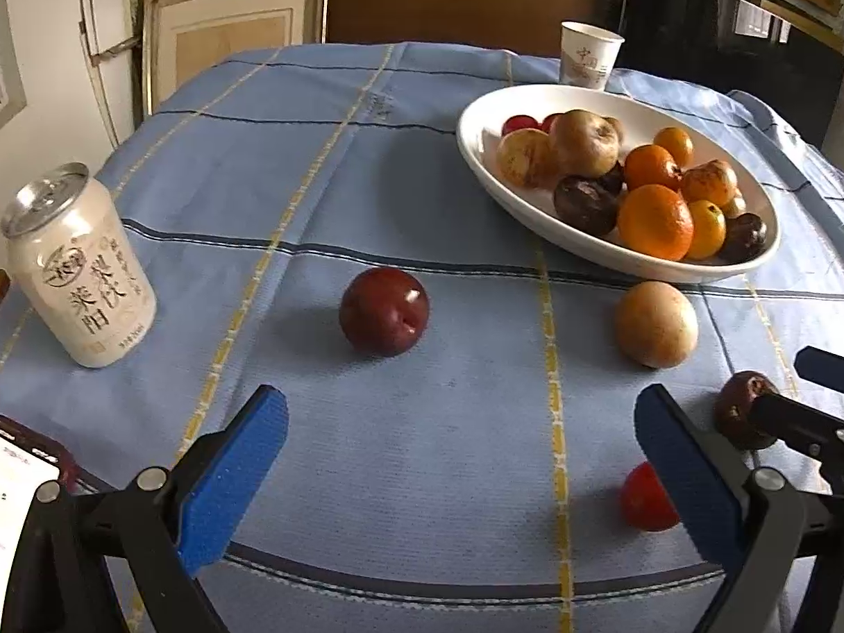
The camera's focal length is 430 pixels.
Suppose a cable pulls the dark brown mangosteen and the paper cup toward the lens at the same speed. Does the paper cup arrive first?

no

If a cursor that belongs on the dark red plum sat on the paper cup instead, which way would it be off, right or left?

right

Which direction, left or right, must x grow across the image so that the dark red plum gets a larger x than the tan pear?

left

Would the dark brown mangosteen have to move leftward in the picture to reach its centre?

yes

